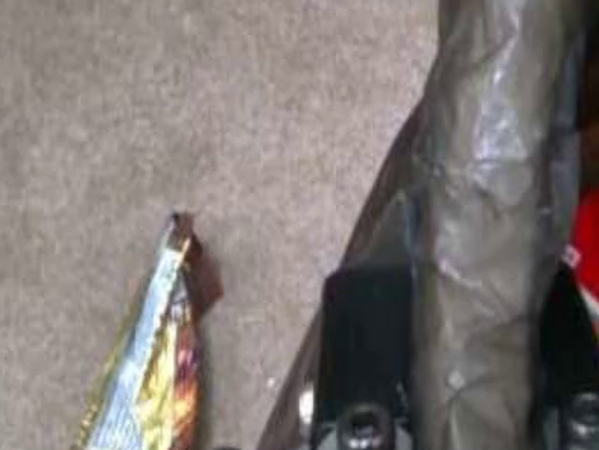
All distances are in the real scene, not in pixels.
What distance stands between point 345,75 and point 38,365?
25.4cm

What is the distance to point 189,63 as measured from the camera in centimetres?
56.2

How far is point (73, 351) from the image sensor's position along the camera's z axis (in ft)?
1.47

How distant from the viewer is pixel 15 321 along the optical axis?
18.07 inches

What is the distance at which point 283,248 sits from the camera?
47.7 centimetres

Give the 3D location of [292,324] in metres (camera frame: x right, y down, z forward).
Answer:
(-0.002, 0.044, 0.451)

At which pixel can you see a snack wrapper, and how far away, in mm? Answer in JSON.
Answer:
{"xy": [129, 415], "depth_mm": 413}

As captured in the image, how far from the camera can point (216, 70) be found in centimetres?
55.8

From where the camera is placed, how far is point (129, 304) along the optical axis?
0.47m

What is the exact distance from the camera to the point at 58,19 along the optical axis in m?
0.59

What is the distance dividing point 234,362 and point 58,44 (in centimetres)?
24.9

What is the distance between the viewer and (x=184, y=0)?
23.44 inches

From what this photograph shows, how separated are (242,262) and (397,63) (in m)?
0.17

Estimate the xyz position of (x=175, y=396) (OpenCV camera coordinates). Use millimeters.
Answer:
(-64, 69, 416)
